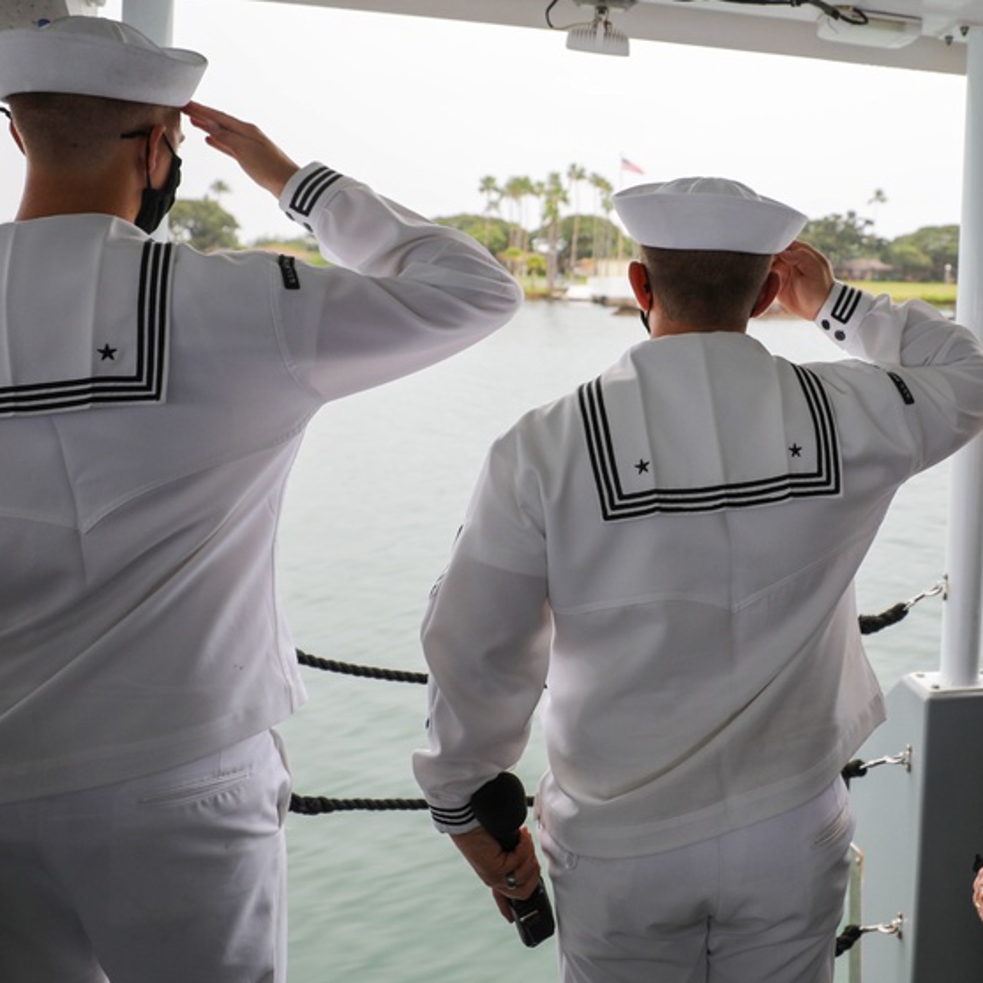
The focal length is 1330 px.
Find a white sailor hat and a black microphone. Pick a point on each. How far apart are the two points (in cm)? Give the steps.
White sailor hat: at (85, 62), depth: about 151.9 cm
Black microphone: at (505, 832), depth: about 166.5 cm
Difference in the image plane: about 102.9 cm
Depth difference = 166.5 - 151.9 = 14.6 cm
Distance = sqrt(difference in the image plane^2 + depth difference^2) = sqrt(102.9^2 + 14.6^2) = 103.9 cm
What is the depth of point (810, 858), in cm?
168.8
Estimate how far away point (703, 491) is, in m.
1.581
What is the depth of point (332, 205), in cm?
164.6
